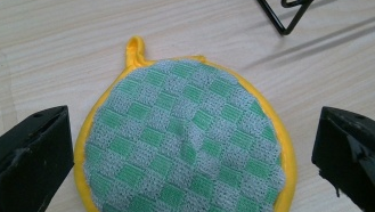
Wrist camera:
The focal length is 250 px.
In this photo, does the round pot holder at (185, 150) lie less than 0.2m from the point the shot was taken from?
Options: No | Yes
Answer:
Yes
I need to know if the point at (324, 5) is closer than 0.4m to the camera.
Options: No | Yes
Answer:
Yes
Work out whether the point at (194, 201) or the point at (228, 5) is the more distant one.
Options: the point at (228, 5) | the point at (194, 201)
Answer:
the point at (228, 5)
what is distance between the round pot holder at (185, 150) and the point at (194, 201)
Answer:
0.025m
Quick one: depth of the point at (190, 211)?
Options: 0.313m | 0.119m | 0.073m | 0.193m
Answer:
0.119m
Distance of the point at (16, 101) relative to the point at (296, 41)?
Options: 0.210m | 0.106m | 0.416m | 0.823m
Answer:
0.210m
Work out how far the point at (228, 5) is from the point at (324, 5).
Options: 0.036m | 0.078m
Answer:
0.078m
